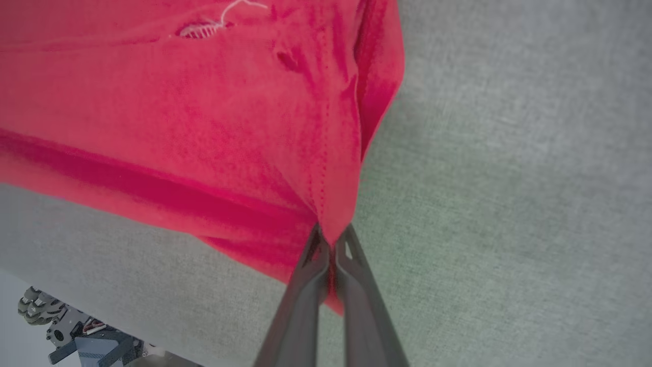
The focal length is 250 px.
Q: Give the 3D distance separating the spot at 437,331 and the spot at 79,318. [mm]
A: 598
Q: For the spot at 394,291 and the spot at 489,24, how much farther from the camera is the first (mm)?
A: 26
Q: Say the depth of the spot at 310,217. [mm]
A: 116
Q: Tell me the distance between the spot at 319,54 and the spot at 310,217. [mm]
A: 70
Q: Estimate depth: the spot at 437,331. [mm]
A: 128
